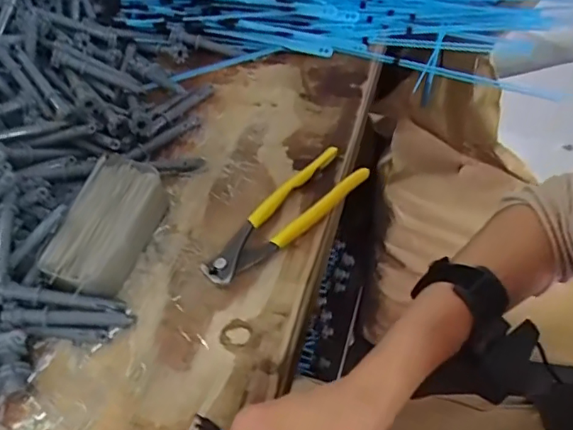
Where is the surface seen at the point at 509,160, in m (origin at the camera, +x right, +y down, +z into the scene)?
(0.272, -0.067, 0.645)

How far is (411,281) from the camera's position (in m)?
1.05

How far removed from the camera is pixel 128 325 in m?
0.41

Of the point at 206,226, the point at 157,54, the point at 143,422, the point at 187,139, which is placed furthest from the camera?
the point at 157,54

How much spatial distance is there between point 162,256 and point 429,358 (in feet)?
0.78

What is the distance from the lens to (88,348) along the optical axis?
1.349 feet

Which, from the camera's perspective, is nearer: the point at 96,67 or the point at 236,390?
the point at 236,390

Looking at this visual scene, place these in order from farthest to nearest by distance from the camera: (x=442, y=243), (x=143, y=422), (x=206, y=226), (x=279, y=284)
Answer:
(x=442, y=243) > (x=206, y=226) > (x=279, y=284) > (x=143, y=422)

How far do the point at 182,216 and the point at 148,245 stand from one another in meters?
0.04

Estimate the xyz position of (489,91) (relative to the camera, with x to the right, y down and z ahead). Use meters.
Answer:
(0.235, -0.143, 0.613)

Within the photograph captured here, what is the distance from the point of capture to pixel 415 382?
1.071ft

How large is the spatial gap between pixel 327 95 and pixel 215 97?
0.400ft

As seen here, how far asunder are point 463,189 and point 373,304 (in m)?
0.33

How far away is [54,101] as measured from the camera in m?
0.52

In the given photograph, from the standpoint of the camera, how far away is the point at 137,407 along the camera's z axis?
1.241 feet

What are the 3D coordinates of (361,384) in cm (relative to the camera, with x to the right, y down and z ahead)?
(4.5, 10.2, 31.9)

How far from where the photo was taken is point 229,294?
1.394 feet

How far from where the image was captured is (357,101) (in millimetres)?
547

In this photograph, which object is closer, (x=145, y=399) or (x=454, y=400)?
(x=145, y=399)

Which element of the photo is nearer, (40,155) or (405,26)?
(40,155)

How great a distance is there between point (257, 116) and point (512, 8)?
29.6cm

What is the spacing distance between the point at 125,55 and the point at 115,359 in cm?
35.9

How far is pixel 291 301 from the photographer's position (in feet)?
1.37
